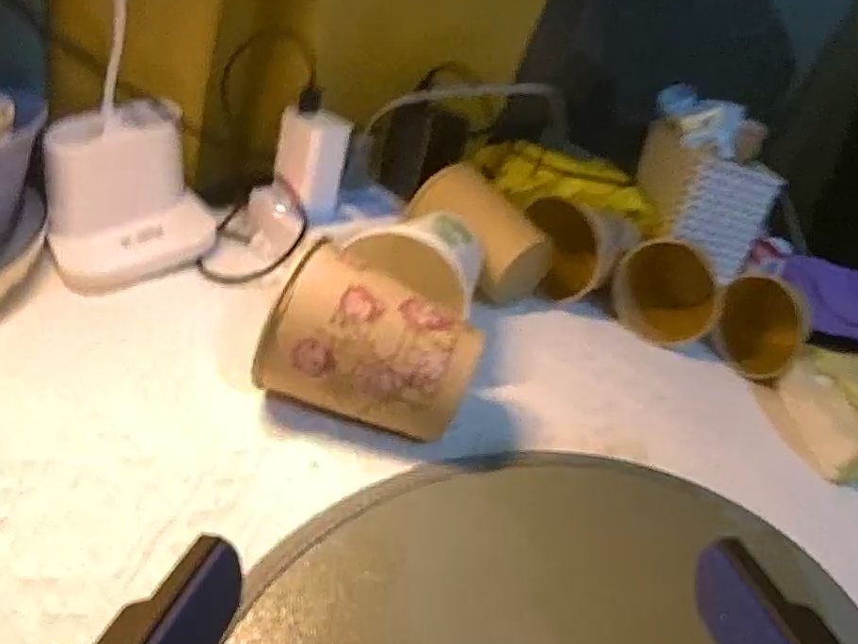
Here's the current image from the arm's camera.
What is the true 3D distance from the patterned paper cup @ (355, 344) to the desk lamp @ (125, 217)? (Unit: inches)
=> It's about 7.9 in.
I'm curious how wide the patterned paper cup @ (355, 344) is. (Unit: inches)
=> Close to 2.3 in.
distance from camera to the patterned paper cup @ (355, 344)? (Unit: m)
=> Around 0.218 m.
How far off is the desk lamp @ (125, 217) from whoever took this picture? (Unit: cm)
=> About 29.4 cm from the camera.
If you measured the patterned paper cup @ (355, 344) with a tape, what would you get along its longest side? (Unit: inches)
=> Looks like 3.2 in.
